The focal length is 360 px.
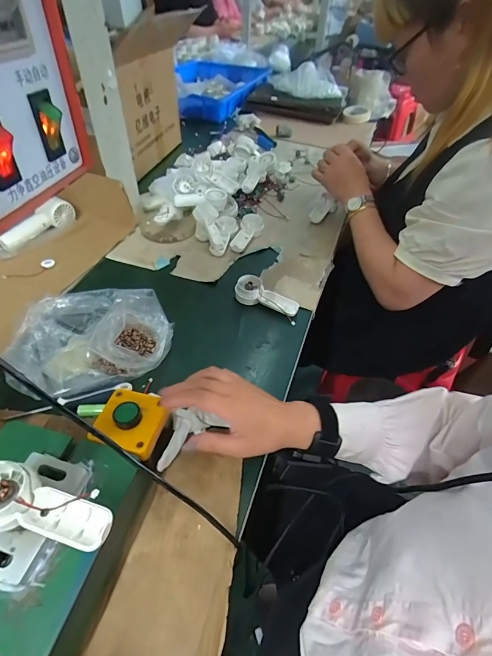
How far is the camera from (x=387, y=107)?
1312 millimetres

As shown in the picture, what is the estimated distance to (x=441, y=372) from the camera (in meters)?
0.853

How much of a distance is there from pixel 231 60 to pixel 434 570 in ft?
6.551

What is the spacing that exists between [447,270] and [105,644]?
636 millimetres

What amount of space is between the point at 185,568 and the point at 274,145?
1093 millimetres

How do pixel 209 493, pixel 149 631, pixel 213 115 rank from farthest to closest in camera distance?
pixel 213 115 > pixel 209 493 > pixel 149 631

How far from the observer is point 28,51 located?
0.161 meters

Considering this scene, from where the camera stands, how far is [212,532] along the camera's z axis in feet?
1.183

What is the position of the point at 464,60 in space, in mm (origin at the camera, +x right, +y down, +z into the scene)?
(333, -407, 545)

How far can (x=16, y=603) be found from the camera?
0.277 metres

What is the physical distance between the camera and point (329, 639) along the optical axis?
0.997ft

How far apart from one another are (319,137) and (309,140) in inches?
2.05

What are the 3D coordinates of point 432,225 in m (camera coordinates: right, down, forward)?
(0.294, -0.162, 0.563)

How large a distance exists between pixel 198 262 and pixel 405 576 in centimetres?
54.2

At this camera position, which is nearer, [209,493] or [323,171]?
[209,493]

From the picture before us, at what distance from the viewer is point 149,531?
1.212ft

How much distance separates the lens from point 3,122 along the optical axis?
15.6 centimetres

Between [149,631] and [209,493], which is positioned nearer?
[149,631]

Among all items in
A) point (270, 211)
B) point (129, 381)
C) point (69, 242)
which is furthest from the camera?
point (270, 211)

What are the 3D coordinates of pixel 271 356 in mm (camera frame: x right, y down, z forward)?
(37, 42, 529)

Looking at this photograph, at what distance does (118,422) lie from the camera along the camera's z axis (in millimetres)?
377

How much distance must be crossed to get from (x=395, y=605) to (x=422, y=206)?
0.535 meters

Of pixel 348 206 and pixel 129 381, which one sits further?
pixel 348 206
